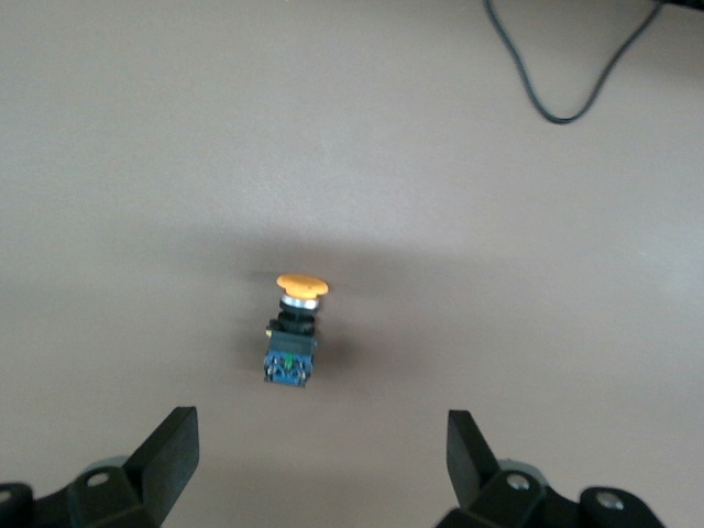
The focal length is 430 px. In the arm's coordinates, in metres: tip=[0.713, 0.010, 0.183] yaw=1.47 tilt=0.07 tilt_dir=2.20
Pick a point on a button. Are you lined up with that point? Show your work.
Button: at (296, 330)
Where the gripper would land: (327, 324)
Offset right in the picture ≈ -0.023 m
Offset up in the picture ≈ 0.002 m
Picture right, in the arm's axes = (cos(yaw), sin(yaw)) = (cos(1.47), sin(1.47)) = (0.101, 0.995)
Picture up, in the arm's axes = (-sin(yaw), cos(yaw)) = (-0.995, 0.101)
Move = offset right × picture right + offset up × picture up = -0.023 × (0.101, 0.995) + 0.002 × (-0.995, 0.101) = (-0.004, -0.023) m
Target = tip + move = (0.713, 0.010) + (-0.004, -0.023) = (0.709, -0.013) m
Length of the move = √((-0.004)² + (-0.023)²) = 0.023 m
Lined up (within 0.02 m)? 0.023 ≥ 0.02, so no
